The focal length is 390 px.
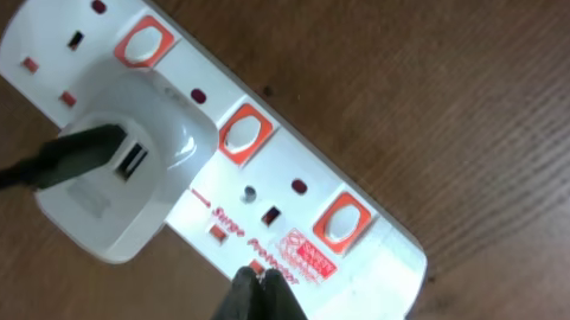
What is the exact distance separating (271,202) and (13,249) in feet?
0.529

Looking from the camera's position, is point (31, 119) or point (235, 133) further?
point (31, 119)

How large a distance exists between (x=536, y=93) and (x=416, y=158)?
55 millimetres

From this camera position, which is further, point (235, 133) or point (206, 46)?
point (206, 46)

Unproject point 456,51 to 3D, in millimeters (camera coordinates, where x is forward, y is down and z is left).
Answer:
(165, -46, -73)

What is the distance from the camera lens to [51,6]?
15.2 centimetres

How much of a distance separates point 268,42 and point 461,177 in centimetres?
10.5

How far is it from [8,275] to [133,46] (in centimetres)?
16.2

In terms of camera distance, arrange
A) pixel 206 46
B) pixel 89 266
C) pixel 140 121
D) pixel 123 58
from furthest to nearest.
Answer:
pixel 89 266 > pixel 206 46 > pixel 123 58 > pixel 140 121

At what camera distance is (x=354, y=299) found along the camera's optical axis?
0.163 m

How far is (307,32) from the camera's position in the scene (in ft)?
0.555

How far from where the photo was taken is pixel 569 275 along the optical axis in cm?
18.0

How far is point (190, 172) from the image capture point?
0.134m

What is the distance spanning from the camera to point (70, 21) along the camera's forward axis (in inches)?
5.99

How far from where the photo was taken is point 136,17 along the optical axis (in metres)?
0.152

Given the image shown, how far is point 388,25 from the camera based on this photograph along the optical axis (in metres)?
0.166

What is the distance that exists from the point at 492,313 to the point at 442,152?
0.081 metres

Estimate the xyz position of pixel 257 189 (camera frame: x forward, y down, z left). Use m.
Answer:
(0.157, 0.012, 0.011)

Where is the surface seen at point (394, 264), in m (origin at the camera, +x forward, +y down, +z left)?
(0.161, 0.043, -0.044)

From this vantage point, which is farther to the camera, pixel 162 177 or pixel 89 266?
pixel 89 266

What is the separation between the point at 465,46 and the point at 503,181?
61 millimetres

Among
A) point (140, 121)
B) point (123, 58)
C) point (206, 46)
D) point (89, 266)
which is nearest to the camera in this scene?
point (140, 121)

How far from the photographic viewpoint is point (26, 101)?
191mm
